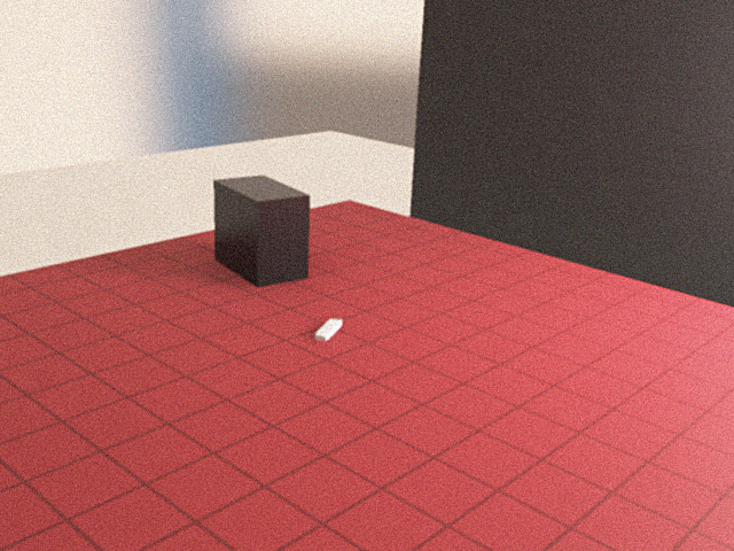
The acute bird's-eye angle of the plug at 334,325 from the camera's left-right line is 72°.
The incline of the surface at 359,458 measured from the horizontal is 0°.
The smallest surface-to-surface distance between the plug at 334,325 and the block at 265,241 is 4 in.
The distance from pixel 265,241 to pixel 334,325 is 5 in.
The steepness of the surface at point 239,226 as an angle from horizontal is 90°.
